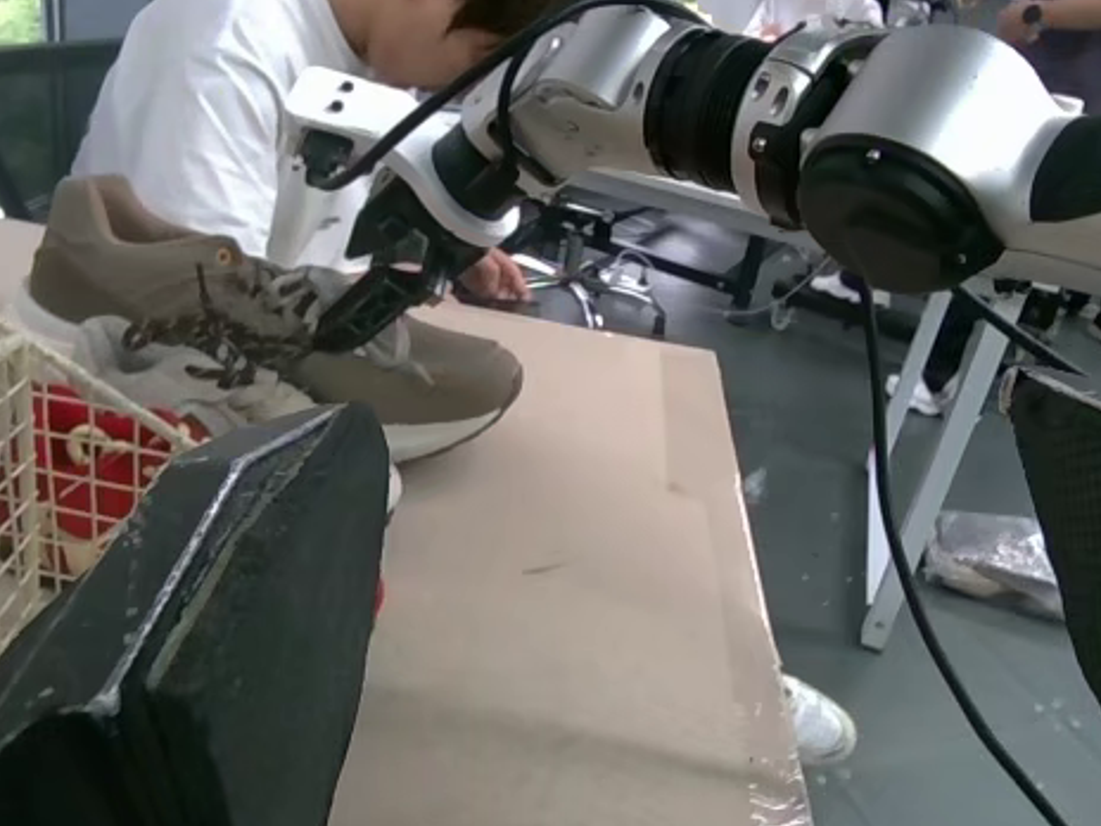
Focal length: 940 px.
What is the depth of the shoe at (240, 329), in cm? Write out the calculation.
Physical span ≈ 22.7 cm
Edge pixels: (41, 242), (476, 433)
Span in the image = √((476 - 41)² + (433 - 242)²) = 475 px
Distance = focal length · physical span / span in the image = 940 · 22.7 / 475 = 44.9 cm
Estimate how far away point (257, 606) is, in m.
0.066
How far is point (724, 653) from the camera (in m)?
0.388
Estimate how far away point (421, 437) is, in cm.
44.3
